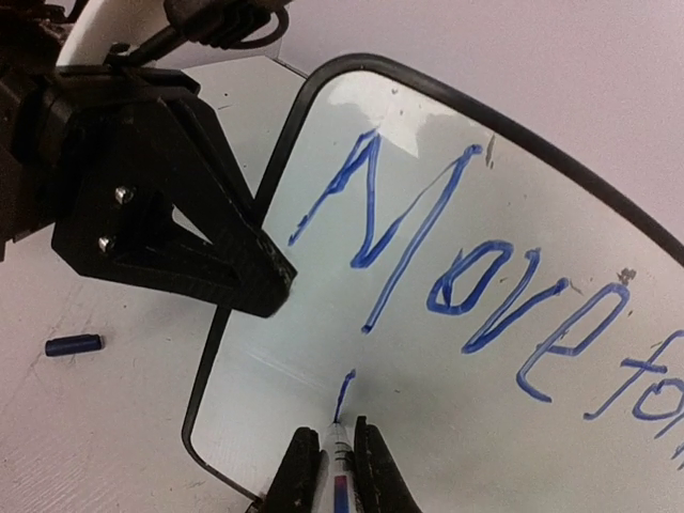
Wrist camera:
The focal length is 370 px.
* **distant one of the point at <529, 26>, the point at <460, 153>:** the point at <529, 26>
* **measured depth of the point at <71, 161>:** 89mm
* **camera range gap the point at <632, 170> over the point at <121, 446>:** 159mm
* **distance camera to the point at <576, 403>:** 108mm
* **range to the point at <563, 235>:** 97mm
